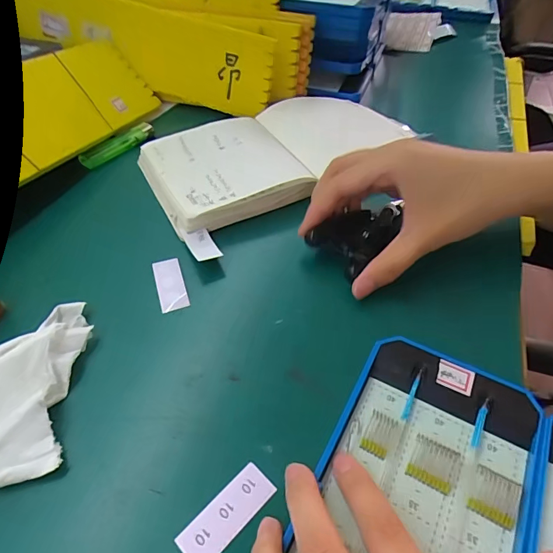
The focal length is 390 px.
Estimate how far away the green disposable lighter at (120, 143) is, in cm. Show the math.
Opposite edges: (81, 164), (152, 126)
Real size ≈ 7.8 cm
Size in pixels = √((152 - 81)² + (164 - 126)²) = 81 px
Distance from the camera = focal length · real size / size in pixels = 390 · 7.8 / 81 = 37.6 cm
